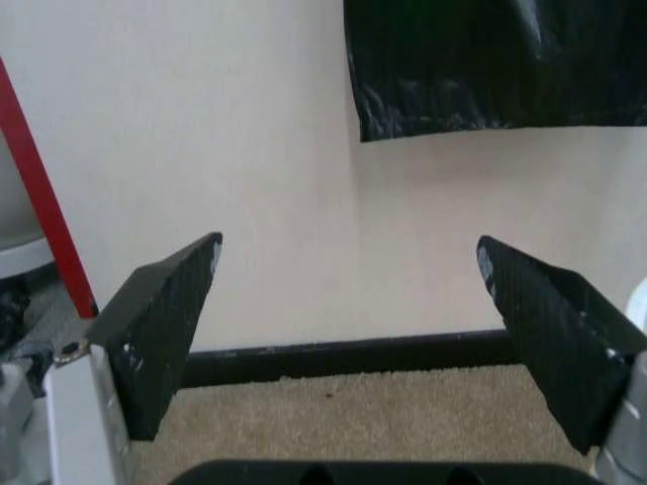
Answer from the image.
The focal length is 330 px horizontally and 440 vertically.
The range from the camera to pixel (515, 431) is 46.4cm.
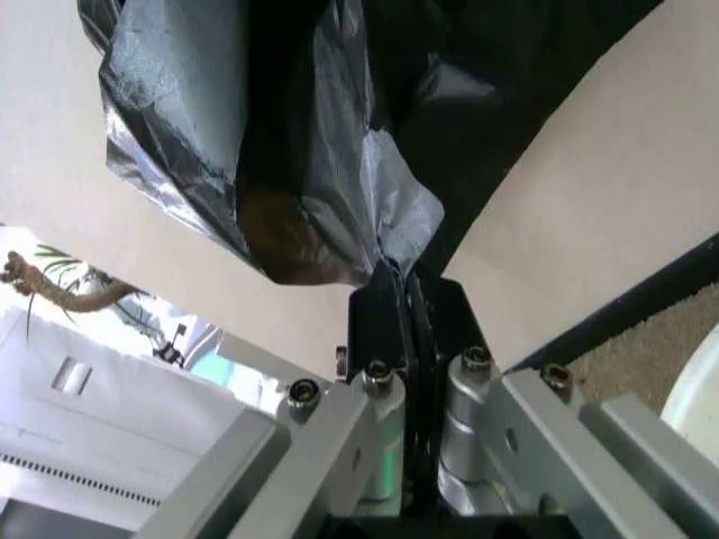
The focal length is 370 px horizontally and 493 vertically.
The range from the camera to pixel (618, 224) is 42.0cm.
